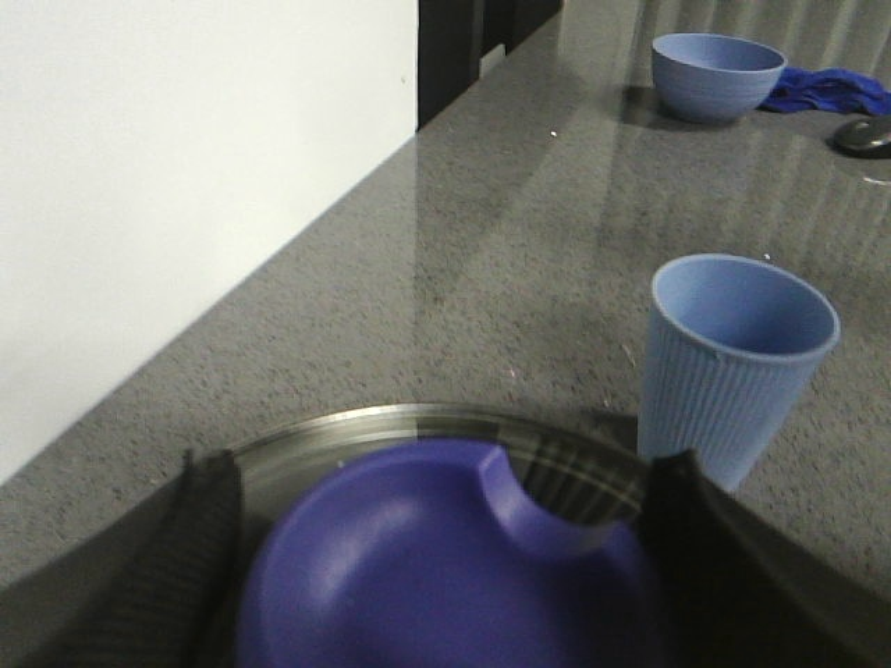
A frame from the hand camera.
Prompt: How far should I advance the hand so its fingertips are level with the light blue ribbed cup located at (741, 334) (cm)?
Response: around 23.2 cm

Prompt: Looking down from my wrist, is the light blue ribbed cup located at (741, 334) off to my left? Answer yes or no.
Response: no

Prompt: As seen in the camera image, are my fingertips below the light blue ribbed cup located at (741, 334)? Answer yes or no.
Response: yes

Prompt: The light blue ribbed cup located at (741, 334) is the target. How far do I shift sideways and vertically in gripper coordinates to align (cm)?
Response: 15.7 cm to the right and 6.8 cm down

